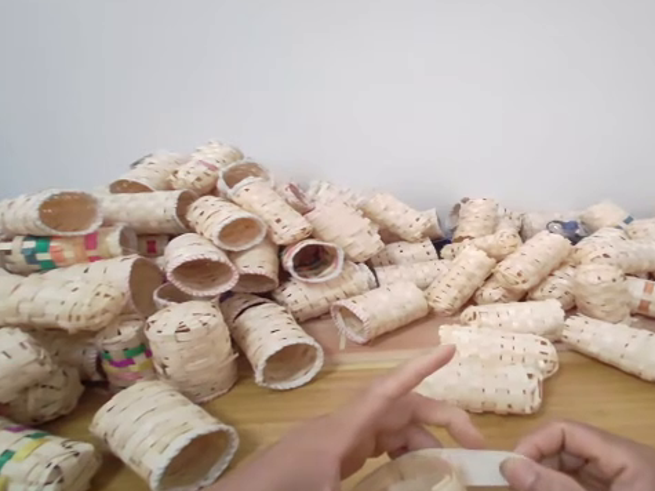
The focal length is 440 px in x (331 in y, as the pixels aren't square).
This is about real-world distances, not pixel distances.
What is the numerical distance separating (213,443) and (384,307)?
0.222 metres

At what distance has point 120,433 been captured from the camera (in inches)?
14.59

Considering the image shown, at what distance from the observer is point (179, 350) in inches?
16.61

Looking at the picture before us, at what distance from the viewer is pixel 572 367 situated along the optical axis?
43.1cm

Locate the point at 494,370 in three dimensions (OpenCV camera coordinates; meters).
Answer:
(0.146, 0.144, 0.371)

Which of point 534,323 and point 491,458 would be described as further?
point 534,323

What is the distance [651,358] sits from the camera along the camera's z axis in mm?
373

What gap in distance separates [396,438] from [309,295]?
31.9 cm

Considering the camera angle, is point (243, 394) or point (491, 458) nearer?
point (491, 458)

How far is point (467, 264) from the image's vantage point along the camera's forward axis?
0.534 m

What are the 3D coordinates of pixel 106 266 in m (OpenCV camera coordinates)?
(-0.213, 0.025, 0.490)

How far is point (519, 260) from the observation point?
0.496m

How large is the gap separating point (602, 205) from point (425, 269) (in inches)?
12.23

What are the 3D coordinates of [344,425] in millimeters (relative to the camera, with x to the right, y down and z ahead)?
(10, 105, 206)

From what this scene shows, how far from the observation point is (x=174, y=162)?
632 millimetres

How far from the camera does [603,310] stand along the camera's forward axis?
0.446 metres

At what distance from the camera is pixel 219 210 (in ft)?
1.712

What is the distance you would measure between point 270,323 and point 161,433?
6.00 inches

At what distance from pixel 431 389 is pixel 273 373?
17.0 centimetres

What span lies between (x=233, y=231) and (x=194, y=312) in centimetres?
17.0
